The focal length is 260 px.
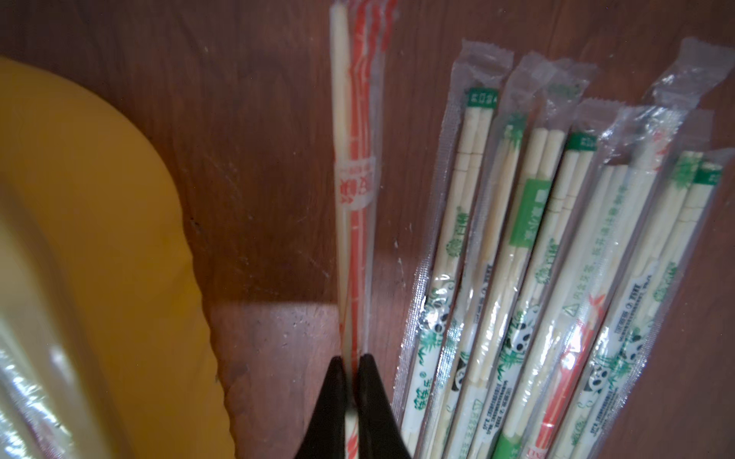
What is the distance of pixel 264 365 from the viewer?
0.120 m

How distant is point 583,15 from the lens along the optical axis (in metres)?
0.094

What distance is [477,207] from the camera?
0.110 meters

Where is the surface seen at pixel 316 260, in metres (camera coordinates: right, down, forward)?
(-0.017, 0.013, 0.108)

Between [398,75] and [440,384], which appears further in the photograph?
[440,384]

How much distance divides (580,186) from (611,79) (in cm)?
3.9

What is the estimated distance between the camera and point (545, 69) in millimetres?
98

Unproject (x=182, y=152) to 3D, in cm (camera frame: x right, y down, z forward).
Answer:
(-6.2, -2.4, 9.1)

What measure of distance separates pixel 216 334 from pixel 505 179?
0.137 m

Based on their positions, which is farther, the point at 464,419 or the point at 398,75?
the point at 464,419

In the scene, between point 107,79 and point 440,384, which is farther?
point 440,384

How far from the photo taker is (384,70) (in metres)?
0.091

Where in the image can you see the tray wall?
(119,238)

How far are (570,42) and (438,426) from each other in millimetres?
174

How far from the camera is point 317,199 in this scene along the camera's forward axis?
101 mm

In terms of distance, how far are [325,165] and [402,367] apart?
101mm

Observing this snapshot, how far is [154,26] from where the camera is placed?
80 mm

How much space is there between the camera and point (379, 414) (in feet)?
0.223
